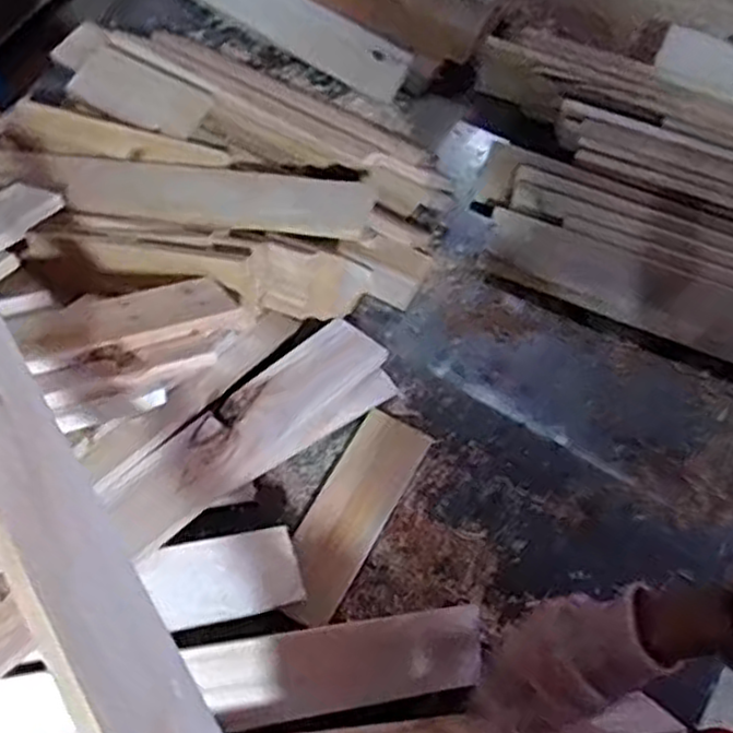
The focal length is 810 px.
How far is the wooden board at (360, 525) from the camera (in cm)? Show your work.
Edges: (404, 421), (290, 615)
Actual size: about 21.7 cm
Apparent size = sqrt((404 - 290)^2 + (615 - 421)^2) = 225 px
Depth = focal length * actual size / apparent size = 810 * 21.7 / 225 = 78.1 cm
